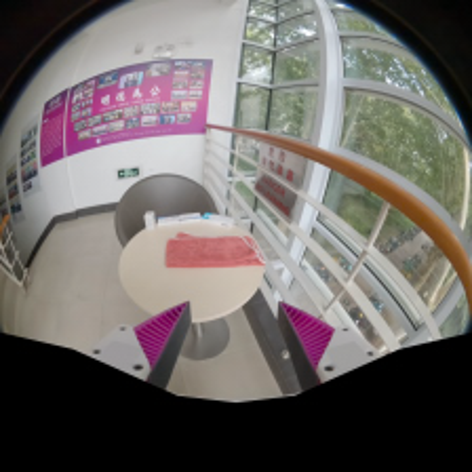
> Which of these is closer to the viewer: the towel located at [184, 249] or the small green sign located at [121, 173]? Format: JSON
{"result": "towel"}
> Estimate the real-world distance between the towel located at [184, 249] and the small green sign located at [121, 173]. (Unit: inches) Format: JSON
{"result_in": 88.8}
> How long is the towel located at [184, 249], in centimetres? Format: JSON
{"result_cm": 35.8}
